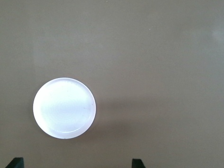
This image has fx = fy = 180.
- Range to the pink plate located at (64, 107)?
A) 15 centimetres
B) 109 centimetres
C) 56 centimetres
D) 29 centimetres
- C)
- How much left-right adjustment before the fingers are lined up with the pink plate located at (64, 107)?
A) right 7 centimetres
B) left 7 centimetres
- B)
